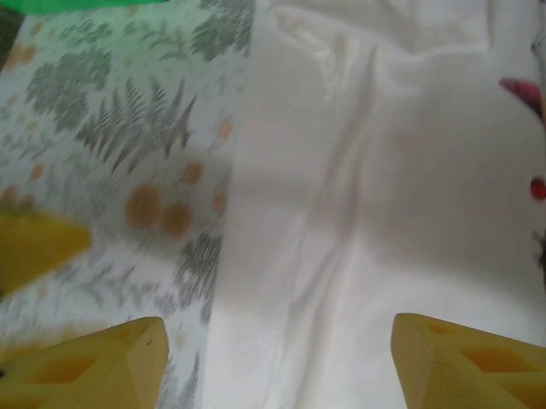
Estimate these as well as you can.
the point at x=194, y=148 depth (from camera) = 27.1 cm
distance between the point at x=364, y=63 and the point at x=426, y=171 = 8.7 cm
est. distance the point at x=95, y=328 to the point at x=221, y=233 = 14.3 cm
